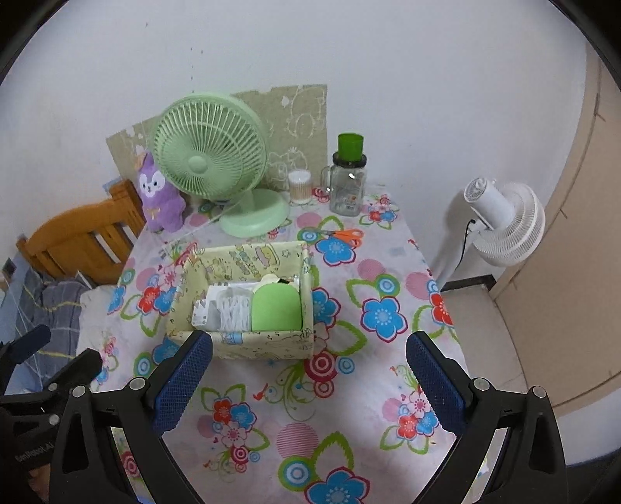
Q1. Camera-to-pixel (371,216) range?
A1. roughly 544 millimetres

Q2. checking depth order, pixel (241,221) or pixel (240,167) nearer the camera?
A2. pixel (240,167)

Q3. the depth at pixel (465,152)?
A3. roughly 560 millimetres

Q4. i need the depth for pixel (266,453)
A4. roughly 253 millimetres

